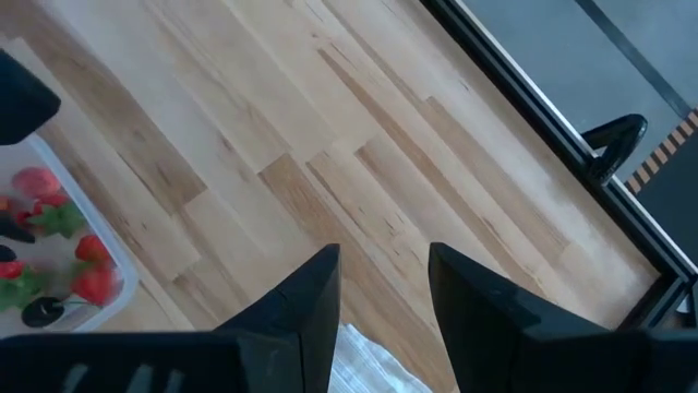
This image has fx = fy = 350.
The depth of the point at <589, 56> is 148.4 centimetres.
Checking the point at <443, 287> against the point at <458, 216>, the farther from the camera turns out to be the point at <458, 216>.
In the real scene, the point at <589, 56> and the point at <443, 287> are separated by 180.5 centimetres, point to point.
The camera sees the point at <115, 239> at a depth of 32.6 centimetres.
